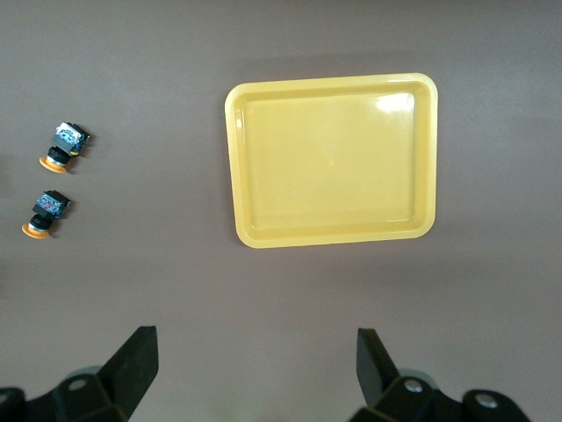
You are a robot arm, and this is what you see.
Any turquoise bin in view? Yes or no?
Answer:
No
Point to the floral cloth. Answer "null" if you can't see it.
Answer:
null
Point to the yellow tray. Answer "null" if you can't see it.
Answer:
<334, 157>
